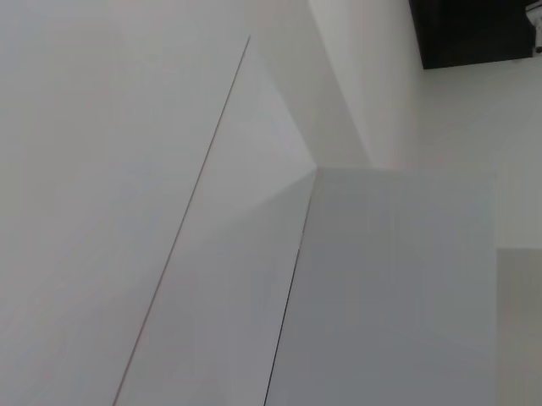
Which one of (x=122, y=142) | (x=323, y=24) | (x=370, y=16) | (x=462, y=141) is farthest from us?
(x=462, y=141)

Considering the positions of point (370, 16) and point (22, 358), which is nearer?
point (22, 358)

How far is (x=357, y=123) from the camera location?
1568 millimetres

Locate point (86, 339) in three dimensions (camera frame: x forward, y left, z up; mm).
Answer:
(548, 188, -142)

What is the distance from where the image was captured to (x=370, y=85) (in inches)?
67.03

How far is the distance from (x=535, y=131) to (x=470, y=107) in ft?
0.982

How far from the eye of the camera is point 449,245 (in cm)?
100.2

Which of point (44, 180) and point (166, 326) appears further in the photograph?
point (166, 326)

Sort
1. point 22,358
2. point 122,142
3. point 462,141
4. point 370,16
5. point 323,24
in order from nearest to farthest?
point 22,358, point 122,142, point 323,24, point 370,16, point 462,141

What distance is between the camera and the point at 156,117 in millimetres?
663

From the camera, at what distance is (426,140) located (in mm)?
2282

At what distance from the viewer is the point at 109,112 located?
587 millimetres

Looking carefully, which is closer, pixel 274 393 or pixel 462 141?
pixel 274 393

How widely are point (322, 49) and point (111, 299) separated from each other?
3.056 ft

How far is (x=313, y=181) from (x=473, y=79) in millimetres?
1543

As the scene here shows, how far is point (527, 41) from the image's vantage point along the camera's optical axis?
227.7 cm

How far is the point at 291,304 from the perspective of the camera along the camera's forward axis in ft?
3.349

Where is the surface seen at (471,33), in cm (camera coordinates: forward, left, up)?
(233.9, -92.4, 77.4)

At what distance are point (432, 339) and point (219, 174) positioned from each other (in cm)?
47.5

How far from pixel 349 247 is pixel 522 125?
144.7 cm

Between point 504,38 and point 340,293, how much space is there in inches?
71.89

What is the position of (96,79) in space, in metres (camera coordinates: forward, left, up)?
(0.571, 0.185, 0.139)

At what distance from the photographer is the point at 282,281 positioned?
3.309ft
